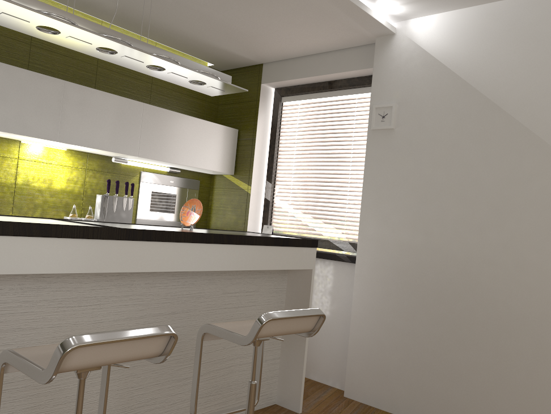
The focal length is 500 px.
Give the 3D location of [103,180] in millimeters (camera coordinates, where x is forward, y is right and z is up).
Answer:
(4120, -1407, 218)

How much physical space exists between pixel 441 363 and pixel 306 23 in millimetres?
2506

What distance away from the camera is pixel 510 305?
2990 millimetres

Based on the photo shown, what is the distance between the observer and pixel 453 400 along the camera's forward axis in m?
3.16

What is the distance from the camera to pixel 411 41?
3562 millimetres

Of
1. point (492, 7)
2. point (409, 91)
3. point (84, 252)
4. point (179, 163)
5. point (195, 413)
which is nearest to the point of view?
point (84, 252)

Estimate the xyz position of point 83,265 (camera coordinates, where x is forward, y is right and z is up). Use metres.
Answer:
(2.09, -0.80, -0.24)

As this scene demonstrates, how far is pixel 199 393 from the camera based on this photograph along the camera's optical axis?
2.88 meters

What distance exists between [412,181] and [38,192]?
2.71 metres

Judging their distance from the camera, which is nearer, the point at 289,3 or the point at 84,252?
the point at 84,252

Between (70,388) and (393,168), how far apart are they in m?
2.45

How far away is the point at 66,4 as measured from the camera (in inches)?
146

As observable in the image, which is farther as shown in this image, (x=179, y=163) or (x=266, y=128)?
(x=266, y=128)

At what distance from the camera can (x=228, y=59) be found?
15.2 feet

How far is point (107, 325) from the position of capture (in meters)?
2.42

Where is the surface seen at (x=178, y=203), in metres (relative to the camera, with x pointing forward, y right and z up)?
(4.70, -0.90, 0.04)

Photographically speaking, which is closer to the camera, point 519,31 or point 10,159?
point 519,31

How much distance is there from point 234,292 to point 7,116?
72.5 inches

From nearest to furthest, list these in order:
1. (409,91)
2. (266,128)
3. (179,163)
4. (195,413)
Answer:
1. (195,413)
2. (409,91)
3. (179,163)
4. (266,128)

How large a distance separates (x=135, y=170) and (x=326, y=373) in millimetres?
2314

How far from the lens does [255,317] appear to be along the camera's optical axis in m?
3.21

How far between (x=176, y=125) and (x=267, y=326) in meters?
2.58

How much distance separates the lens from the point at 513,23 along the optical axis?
3114 millimetres
